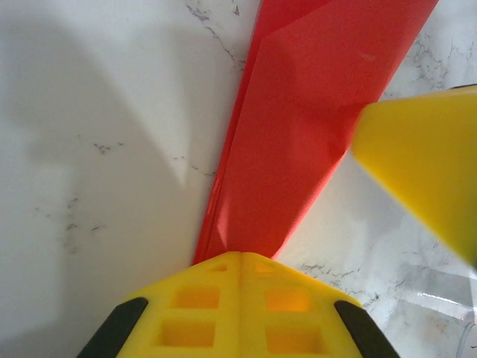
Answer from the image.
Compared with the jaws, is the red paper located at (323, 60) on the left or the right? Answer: The answer is right.
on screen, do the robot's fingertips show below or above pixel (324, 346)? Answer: In the picture, the robot's fingertips are above pixel (324, 346).
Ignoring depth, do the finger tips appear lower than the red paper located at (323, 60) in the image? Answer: Yes.
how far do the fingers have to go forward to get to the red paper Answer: 44 mm more.
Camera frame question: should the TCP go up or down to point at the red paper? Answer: That's a move up.
